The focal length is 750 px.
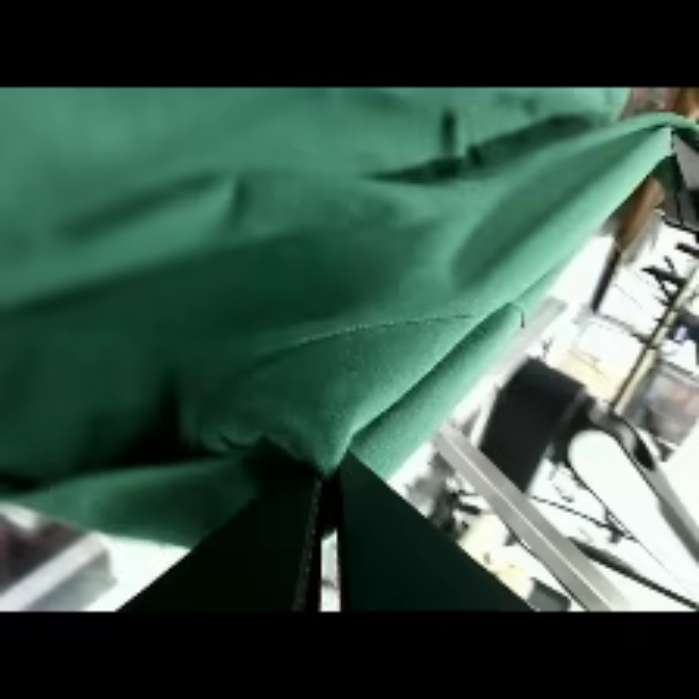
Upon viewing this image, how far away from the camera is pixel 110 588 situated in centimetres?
37.2

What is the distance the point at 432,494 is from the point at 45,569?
1.706ft

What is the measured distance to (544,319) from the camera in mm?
856

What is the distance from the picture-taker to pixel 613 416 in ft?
2.510

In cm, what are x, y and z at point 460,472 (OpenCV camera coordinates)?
(11.3, 9.4, 63.0)

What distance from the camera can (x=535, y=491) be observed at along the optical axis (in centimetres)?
80.9

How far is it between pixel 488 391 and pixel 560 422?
80mm

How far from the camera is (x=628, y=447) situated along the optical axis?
2.392 feet

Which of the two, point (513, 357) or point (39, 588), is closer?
point (39, 588)

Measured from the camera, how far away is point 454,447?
2.080 feet

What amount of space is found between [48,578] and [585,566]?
40.9 cm

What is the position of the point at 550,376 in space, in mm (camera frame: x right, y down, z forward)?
(233, 15, 775)

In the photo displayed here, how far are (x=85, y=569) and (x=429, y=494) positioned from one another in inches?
19.05

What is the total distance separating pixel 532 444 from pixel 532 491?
65mm

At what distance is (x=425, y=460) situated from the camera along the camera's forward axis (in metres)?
0.713

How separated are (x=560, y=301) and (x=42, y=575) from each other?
2.382 feet

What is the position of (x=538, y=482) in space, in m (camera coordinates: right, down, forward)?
(0.226, 0.128, 0.797)

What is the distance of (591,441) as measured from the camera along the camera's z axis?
0.734m

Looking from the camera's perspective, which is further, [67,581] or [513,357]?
[513,357]

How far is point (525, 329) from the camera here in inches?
32.13
